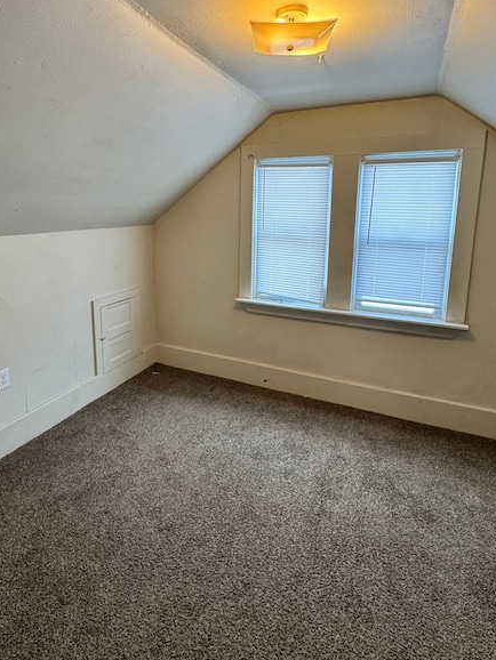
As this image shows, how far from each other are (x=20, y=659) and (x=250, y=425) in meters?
1.60

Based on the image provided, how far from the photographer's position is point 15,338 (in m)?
2.20

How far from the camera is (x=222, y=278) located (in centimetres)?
309

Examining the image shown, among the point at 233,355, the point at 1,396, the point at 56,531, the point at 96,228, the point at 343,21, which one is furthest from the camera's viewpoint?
the point at 233,355

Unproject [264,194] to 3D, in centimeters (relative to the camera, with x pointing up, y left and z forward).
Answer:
(104, -12, 280)

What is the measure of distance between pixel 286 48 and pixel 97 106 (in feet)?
2.76

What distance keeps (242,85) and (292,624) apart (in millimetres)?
2450

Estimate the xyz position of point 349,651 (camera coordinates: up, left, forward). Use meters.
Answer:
(-1.02, -0.32, 1.48)

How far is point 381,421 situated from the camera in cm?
282

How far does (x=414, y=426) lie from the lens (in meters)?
2.80

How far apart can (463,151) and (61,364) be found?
2.86 meters

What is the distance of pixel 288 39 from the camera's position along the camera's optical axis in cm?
125

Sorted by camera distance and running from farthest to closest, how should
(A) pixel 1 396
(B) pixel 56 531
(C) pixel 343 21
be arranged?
(A) pixel 1 396
(B) pixel 56 531
(C) pixel 343 21

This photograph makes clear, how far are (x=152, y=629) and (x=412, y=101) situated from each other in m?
2.88

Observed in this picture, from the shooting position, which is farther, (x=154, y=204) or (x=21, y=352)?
(x=154, y=204)

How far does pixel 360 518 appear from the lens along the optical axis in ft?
6.67

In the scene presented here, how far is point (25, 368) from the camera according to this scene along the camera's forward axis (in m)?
2.31

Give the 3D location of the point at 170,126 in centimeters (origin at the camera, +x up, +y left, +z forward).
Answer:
(116, 44, 198)

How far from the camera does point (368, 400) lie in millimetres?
2922

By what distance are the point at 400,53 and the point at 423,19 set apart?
0.32 m

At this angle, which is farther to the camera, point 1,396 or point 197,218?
point 197,218

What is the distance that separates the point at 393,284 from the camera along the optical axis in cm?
267

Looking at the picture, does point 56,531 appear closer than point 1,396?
Yes
